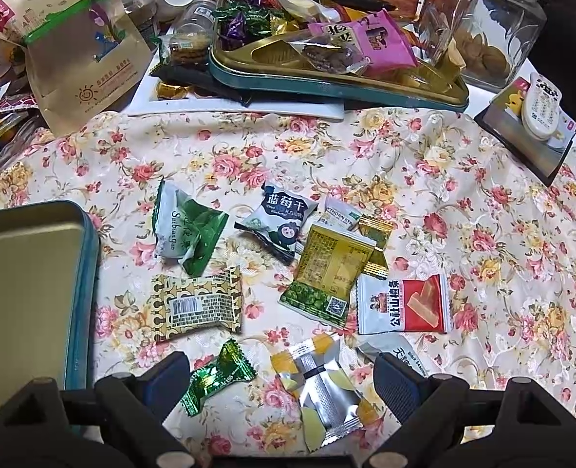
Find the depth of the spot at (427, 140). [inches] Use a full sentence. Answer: The spot at (427, 140) is at a depth of 13.7 inches.
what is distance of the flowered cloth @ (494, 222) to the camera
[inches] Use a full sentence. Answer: The camera depth at the flowered cloth @ (494, 222) is 12.6 inches.
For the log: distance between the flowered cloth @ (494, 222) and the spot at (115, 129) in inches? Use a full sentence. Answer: The straight-line distance between the flowered cloth @ (494, 222) and the spot at (115, 129) is 15.0 inches.
